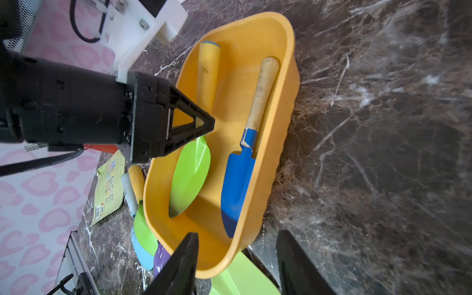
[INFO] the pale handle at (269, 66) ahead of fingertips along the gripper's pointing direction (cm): 15.6
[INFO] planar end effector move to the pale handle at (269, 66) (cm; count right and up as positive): 4.1, 8.0
